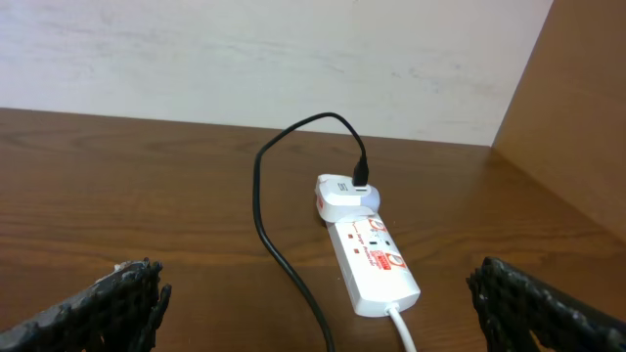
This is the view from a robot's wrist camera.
viewer distance to the surface at x=314, y=265 - 12.8 inches.
distance from camera to the surface at x=62, y=283 - 10.4 inches.
greater camera distance (the surface at x=109, y=148, the surface at x=370, y=307) - The surface at x=109, y=148.
the surface at x=248, y=177 or the surface at x=537, y=101 in front - The surface at x=248, y=177.
the surface at x=413, y=97 depth estimate - 24.9 inches.
3D distance between the surface at x=109, y=148 and the surface at x=62, y=283 - 9.9 inches.
